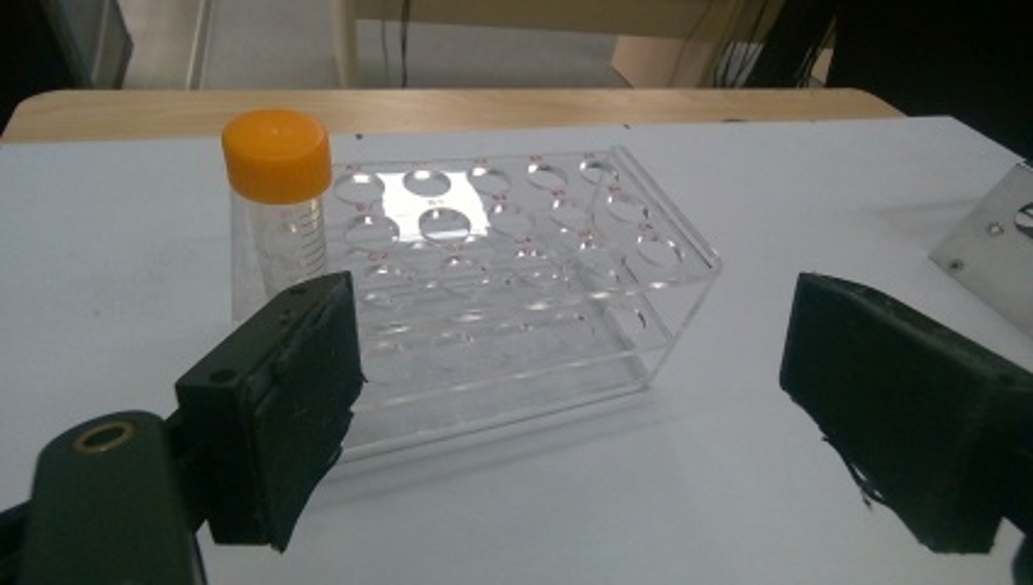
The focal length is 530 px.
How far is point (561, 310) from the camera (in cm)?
17.5
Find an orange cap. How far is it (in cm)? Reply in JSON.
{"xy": [274, 140], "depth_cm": 10.7}
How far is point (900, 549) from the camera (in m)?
0.200
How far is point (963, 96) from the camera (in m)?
1.042
